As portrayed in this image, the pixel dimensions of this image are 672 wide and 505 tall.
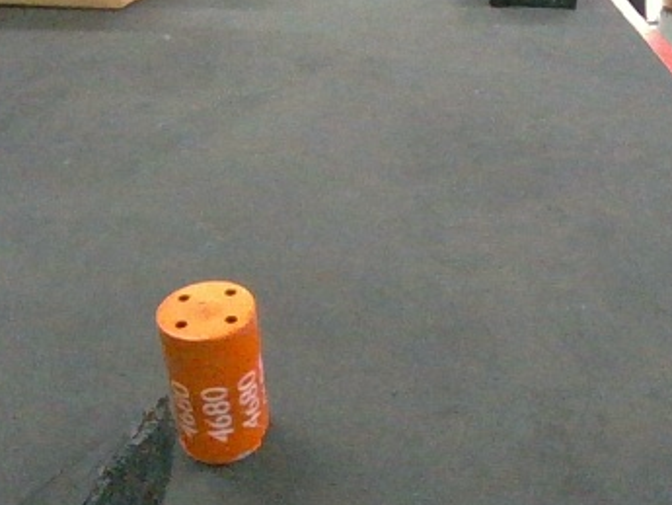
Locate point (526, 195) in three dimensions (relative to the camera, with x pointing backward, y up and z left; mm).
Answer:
(-649, 47, -161)

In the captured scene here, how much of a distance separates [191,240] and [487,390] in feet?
0.854

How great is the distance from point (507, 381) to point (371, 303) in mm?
111

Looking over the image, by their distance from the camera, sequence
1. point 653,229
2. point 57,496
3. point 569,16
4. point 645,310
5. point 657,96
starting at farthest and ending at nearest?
point 569,16
point 657,96
point 653,229
point 645,310
point 57,496

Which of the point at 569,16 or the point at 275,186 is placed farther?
the point at 569,16

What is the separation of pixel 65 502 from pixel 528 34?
108.7 centimetres

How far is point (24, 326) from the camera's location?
0.496 m

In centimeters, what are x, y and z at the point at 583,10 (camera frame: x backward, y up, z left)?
(-118.5, 37.3, -38.2)

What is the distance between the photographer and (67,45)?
102.9 centimetres

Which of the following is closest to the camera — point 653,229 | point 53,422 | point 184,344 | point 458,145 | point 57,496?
point 57,496

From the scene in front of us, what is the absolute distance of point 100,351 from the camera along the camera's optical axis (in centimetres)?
47.2

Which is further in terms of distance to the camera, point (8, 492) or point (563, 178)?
point (563, 178)

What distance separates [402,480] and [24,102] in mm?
656

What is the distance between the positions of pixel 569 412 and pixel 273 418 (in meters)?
0.160

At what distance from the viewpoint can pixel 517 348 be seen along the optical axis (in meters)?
0.468

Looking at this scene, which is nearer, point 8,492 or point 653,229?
point 8,492

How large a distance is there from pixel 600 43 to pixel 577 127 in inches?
12.54

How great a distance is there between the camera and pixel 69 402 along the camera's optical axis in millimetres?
435

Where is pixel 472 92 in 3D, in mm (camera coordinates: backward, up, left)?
(-871, 179, -154)

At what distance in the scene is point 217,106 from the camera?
0.843m

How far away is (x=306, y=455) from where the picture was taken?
1.299 ft

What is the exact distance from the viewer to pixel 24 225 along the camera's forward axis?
0.615 metres

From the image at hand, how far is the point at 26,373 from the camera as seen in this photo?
0.458 meters
